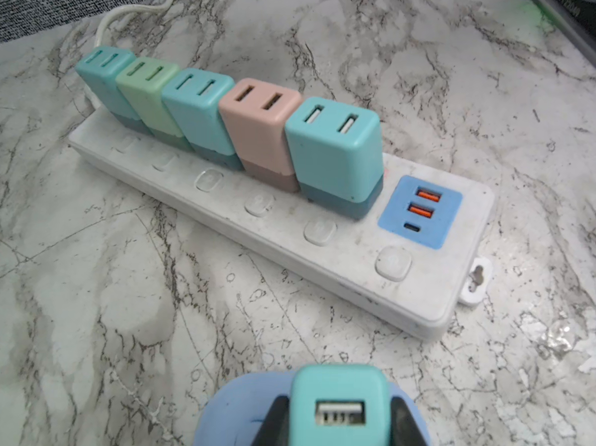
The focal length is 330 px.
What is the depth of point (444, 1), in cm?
30.8
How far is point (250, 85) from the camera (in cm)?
16.8
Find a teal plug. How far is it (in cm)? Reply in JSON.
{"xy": [340, 420], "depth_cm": 7.4}
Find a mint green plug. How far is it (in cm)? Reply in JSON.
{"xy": [140, 82], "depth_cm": 18.7}
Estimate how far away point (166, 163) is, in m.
0.212
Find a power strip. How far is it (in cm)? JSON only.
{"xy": [403, 279], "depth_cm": 15.1}
